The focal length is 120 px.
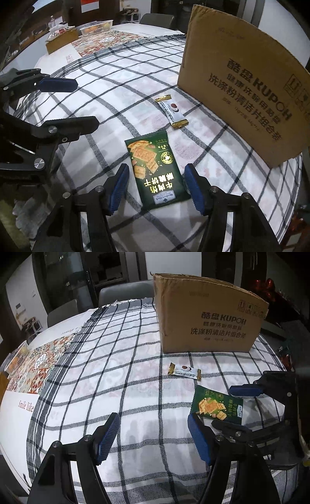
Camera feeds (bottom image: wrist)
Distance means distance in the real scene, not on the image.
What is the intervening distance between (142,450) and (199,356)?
20.3 centimetres

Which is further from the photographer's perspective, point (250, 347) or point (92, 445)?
point (250, 347)

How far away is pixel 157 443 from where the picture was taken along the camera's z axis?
14.4 cm

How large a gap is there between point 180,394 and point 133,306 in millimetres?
483

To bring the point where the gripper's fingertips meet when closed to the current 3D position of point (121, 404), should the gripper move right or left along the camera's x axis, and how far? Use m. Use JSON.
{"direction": "left", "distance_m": 0.051}

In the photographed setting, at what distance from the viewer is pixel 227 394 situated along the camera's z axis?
0.575ft

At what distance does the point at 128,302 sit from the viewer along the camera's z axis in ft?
1.681

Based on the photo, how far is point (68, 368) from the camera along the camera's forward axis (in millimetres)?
247

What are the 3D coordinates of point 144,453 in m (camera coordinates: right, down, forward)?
(-0.012, 0.091, 0.137)

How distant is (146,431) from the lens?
15.5 cm

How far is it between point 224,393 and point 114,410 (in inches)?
7.25

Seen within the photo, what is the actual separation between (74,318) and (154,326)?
1.845ft

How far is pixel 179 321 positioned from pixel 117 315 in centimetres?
33.4

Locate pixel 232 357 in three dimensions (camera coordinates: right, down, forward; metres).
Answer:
(0.179, -0.061, 0.225)

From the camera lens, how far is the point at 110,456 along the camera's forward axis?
0.445 ft

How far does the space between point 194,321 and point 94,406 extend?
0.224 metres

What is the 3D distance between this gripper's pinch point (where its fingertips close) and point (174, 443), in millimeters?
53

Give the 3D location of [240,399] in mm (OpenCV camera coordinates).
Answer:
(143, 25, 156)

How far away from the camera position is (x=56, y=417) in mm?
171

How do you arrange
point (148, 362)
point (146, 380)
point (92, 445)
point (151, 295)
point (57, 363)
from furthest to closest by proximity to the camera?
point (151, 295), point (57, 363), point (148, 362), point (146, 380), point (92, 445)

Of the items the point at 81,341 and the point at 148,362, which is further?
the point at 81,341

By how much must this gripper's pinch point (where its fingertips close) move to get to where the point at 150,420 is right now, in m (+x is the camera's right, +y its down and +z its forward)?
(-0.005, 0.017, 0.034)

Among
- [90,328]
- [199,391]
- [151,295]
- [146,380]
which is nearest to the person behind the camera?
[199,391]

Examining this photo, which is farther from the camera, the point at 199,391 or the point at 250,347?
the point at 250,347

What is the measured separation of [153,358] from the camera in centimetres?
23.6

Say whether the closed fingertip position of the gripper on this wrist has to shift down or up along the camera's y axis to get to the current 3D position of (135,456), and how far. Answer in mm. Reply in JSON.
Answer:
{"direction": "down", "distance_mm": 61}

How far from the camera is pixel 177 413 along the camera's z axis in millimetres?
167
